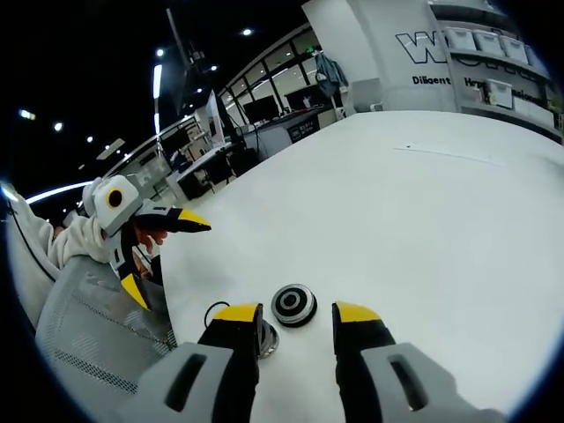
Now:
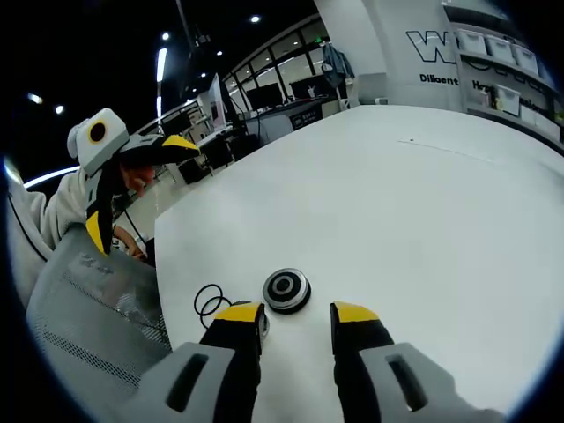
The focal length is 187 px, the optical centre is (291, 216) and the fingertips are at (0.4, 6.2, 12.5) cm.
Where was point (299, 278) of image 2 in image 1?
[305, 292]
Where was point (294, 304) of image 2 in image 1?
[301, 318]
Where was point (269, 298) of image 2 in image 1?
[277, 313]
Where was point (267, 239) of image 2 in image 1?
[272, 254]
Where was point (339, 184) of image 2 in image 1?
[340, 196]
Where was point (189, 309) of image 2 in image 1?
[200, 326]
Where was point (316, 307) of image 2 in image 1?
[322, 320]
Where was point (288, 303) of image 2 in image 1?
[295, 317]
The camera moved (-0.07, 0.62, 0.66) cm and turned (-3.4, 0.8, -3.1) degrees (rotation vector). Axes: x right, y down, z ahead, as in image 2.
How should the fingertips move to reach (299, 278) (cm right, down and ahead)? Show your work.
Match in image 1: (305, 292)
Lens distortion: small
Corrected for the turn = (305, 292) rotated by (3.4, -0.8, 3.1) degrees = (298, 280)
Parallax in y = 280 − 278 = 2 px, too small to triangulate
Depth by eye ≈ 16.2 cm
Right of the camera = (x − centre x) × depth ÷ focal length = (299 − 291) × 16.2 ÷ 187 = 0.7 cm
Down from the camera = (y − centre y) × depth ÷ focal length = (278 − 216) × 16.2 ÷ 187 = 5.4 cm
Offset = (right, down, depth) − fingertips = (0.7, 5.4, 16.2) − (0.4, 6.2, 12.5) = (0.3, -0.8, 3.7) cm
Between the fingers? no
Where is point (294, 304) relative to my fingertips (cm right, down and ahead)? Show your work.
Match in image 1: (301, 318)
Lens distortion: too large to triangulate
Depth by eye ≈ 14.7 cm
Right of the camera ≈ 0.3 cm
Down from the camera ≈ 7.4 cm
Offset = (right, down, depth) − fingertips = (0.3, 7.4, 14.7) − (0.4, 6.2, 12.5) = (-0.1, 1.2, 2.2) cm
Between the fingers? no
